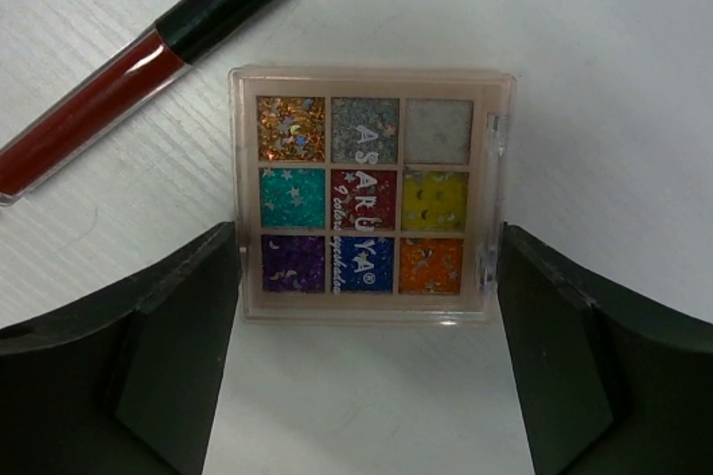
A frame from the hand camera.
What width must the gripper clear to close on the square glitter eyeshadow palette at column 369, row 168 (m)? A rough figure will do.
0.07 m
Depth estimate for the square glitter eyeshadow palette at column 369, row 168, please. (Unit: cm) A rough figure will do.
14 cm
